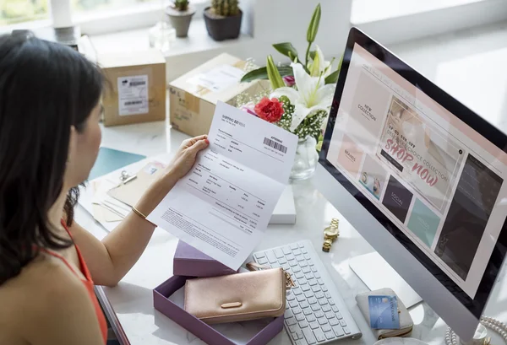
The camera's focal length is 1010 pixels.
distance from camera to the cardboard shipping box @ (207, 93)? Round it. 244 centimeters.
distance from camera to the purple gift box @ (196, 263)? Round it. 196 centimeters.
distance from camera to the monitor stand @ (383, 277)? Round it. 207 centimeters.
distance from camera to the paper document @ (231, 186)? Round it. 197 centimeters.
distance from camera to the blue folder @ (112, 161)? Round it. 237 centimeters.
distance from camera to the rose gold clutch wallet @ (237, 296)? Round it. 192 centimeters.
